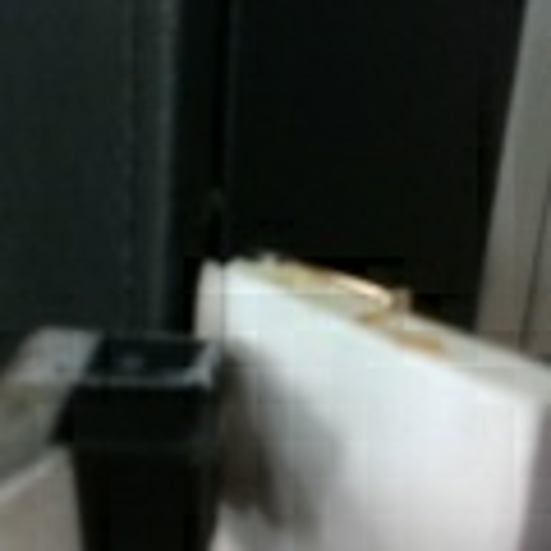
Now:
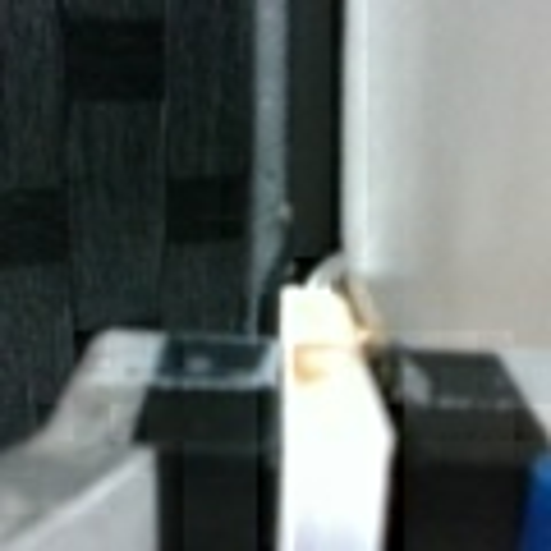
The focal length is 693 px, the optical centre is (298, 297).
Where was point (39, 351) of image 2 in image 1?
out of view
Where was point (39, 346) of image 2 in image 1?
out of view
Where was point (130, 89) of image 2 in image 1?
out of view
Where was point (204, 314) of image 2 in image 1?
out of view
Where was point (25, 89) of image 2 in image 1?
out of view
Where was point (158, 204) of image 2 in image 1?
out of view
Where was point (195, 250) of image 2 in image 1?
out of view
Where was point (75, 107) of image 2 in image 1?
out of view
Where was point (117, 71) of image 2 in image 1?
out of view
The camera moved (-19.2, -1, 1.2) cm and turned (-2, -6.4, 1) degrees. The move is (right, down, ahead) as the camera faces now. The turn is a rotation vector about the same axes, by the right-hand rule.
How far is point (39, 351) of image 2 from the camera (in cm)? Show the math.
Same point in image 1: out of view, so can't triangulate
Depth by eye ≈ 28.1 cm
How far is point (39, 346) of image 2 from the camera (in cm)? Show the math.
Same point in image 1: out of view, so can't triangulate
Depth by eye ≈ 28.0 cm
